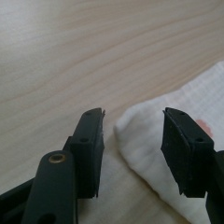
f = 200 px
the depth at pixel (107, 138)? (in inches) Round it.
Looks like 5in.

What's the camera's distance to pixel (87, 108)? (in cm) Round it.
I'd say 12cm.

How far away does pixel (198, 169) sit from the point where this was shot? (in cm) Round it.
It's about 7cm away.

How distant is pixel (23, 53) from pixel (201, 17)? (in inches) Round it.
The distance is about 7in.

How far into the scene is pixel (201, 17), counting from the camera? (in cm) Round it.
About 22cm.

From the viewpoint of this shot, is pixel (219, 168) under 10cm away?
Yes.

